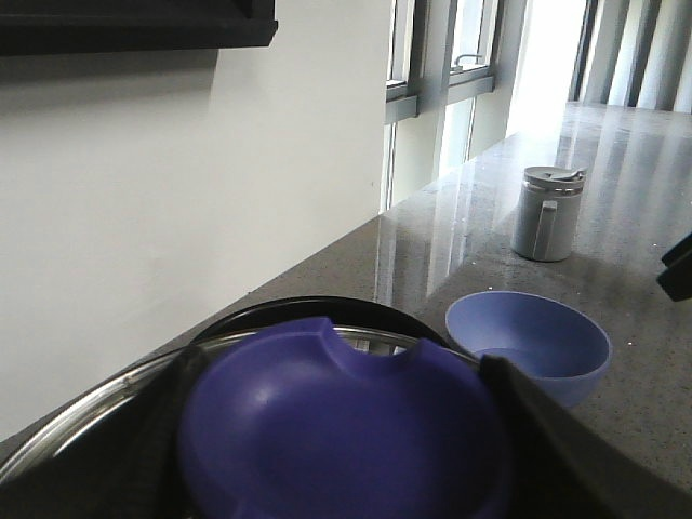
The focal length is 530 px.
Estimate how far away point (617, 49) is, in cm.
212.2
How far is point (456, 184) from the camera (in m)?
1.09
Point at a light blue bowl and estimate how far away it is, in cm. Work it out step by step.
Position in the image: (548, 340)
Opposite edges: (463, 297), (601, 375)
Size in the image = sqrt((601 - 463)^2 + (375 - 297)^2) = 159 px
True size: about 14.8 cm
Depth = focal length * true size / size in the image = 530 * 14.8 / 159 = 49.3 cm
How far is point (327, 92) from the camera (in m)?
0.69
